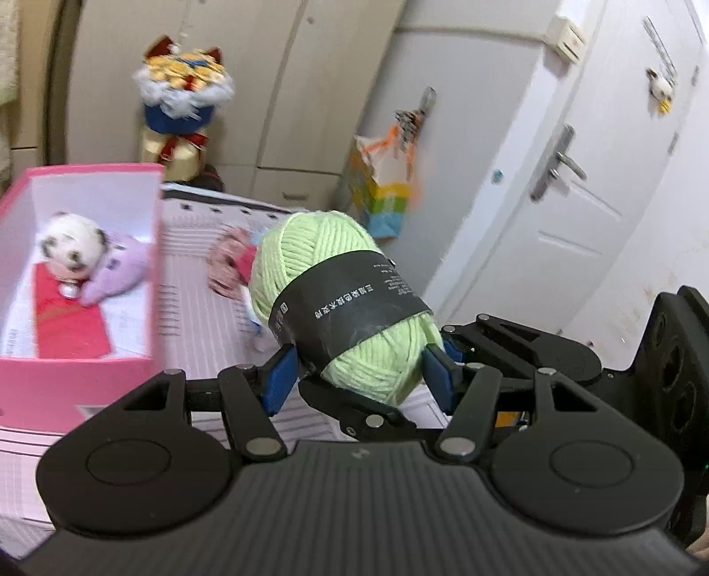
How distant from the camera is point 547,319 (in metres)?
1.232

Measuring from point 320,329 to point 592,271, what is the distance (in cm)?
140.5

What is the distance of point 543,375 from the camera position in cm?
8.6

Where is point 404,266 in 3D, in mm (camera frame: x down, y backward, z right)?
(-19, -959, 135)

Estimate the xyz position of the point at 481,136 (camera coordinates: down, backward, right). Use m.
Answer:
(-0.326, -0.704, 0.293)

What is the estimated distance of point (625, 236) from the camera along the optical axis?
1067 millimetres

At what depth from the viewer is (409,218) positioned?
3.073ft

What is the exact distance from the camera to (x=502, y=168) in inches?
27.12

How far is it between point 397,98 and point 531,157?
53.7 cm

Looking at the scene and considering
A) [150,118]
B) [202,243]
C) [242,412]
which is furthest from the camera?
[150,118]

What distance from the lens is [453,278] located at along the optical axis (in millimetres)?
872

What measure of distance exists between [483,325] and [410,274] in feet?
2.480

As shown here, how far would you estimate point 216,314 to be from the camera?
1.160ft

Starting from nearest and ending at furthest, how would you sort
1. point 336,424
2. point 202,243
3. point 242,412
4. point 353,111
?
point 242,412, point 336,424, point 202,243, point 353,111

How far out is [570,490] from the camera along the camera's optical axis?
41 millimetres

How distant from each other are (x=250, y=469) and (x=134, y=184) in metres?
0.414

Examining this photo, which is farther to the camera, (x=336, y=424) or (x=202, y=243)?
(x=202, y=243)

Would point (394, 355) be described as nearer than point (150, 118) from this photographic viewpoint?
Yes

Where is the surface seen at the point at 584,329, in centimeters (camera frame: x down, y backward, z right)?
(27.1, -128.6, 107.4)

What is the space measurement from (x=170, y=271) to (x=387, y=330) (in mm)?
348

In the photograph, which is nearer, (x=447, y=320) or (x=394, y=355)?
(x=394, y=355)

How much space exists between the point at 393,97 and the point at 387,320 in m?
1.103

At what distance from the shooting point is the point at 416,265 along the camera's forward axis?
91.5 centimetres
